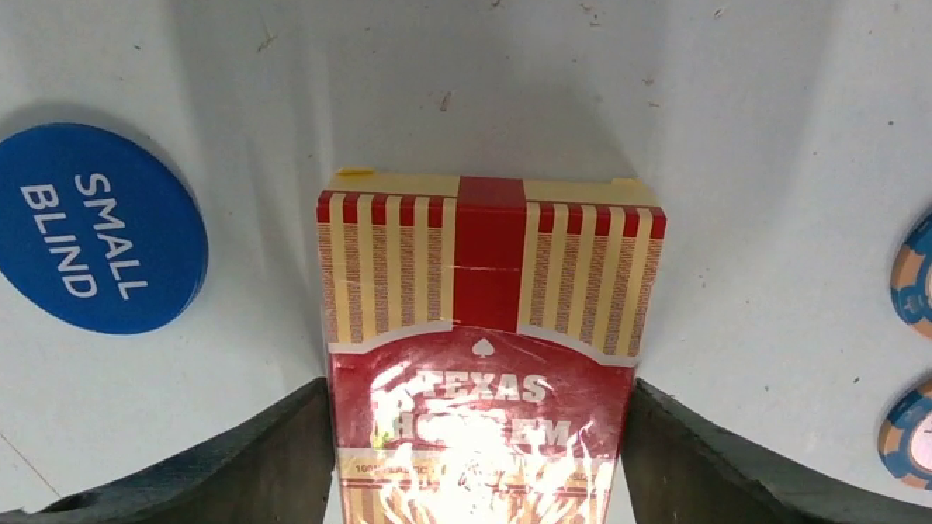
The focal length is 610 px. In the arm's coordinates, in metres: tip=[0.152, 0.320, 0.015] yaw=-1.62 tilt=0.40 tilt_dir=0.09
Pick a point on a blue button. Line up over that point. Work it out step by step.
Blue button: at (90, 226)
Where the gripper would land: (476, 390)
Error right in the image ≈ -0.084 m
Error up in the image ≈ 0.042 m
Image right, in the arm's axes = (cos(yaw), sin(yaw)) = (cos(-1.62), sin(-1.62)) = (-0.049, -0.999)
Image up, in the arm's axes = (-sin(yaw), cos(yaw)) = (0.999, -0.049)
Move = error right × image right + error up × image up = -0.084 × (-0.049, -0.999) + 0.042 × (0.999, -0.049) = (0.046, 0.082) m
Goal = tip + move = (0.152, 0.320) + (0.046, 0.082) = (0.198, 0.402) m
Distance to move = √(0.046² + 0.082²) = 0.094 m
Lined up before the move (within 0.02 m)? 0.094 ≥ 0.02, so no
